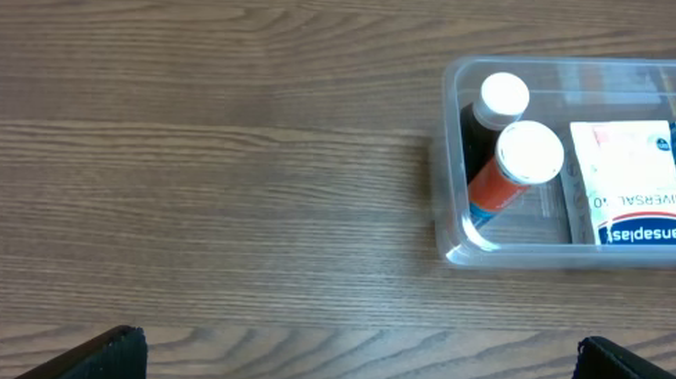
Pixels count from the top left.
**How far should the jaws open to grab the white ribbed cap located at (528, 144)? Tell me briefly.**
Looks like 1.3 inches.

